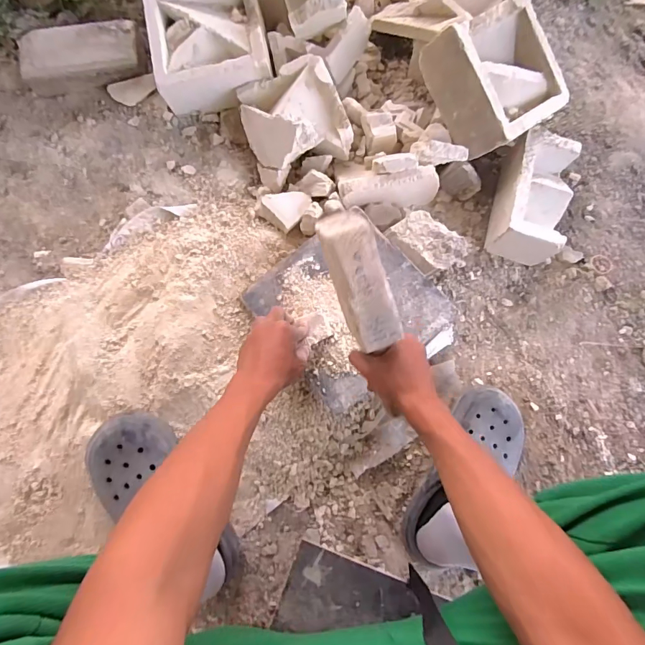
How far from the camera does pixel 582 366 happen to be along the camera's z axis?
0.699 m

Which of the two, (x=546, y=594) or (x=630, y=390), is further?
(x=630, y=390)

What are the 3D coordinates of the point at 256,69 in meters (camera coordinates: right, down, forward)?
(-0.112, -0.432, 0.700)

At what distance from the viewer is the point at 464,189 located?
73.4 cm

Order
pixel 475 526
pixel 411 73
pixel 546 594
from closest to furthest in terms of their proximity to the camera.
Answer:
pixel 546 594 < pixel 475 526 < pixel 411 73

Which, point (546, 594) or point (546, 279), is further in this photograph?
point (546, 279)

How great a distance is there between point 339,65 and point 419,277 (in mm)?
444

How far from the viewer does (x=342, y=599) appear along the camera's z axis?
51.4 cm

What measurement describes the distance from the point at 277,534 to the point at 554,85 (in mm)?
865

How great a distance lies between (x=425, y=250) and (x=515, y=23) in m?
0.422

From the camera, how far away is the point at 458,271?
0.739m

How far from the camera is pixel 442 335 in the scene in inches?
27.16

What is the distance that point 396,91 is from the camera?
84.0cm

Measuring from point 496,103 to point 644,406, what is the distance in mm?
549

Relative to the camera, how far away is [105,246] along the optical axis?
71.9 cm

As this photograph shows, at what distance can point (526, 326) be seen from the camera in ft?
2.356

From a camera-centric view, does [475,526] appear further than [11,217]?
No

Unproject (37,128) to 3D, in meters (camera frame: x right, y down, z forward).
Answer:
(-0.533, -0.364, 0.788)

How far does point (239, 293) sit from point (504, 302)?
45.9cm

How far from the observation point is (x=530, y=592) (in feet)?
1.049

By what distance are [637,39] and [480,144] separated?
2.442ft

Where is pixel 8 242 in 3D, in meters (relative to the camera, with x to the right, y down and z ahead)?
(-0.544, -0.140, 0.739)

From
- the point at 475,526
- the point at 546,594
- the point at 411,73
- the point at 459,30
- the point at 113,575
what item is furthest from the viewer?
the point at 411,73
